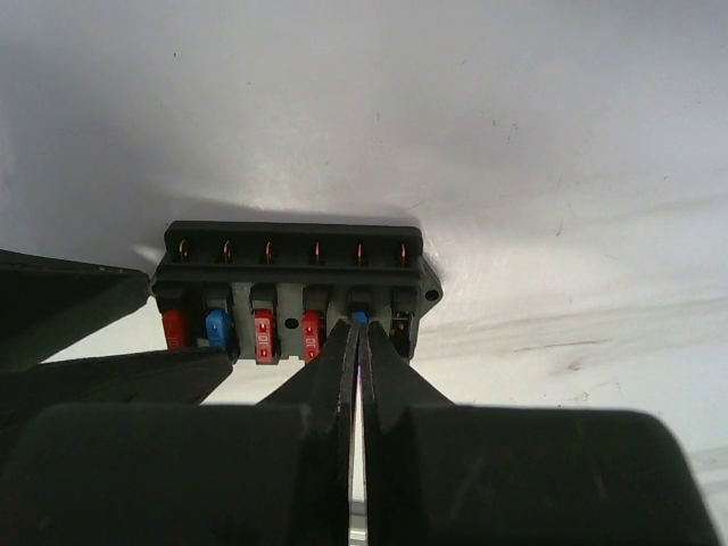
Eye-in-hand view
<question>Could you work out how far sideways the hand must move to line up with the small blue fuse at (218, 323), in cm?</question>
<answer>left by 4.3 cm</answer>
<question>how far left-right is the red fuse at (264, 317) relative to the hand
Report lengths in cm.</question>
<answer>left by 2.8 cm</answer>
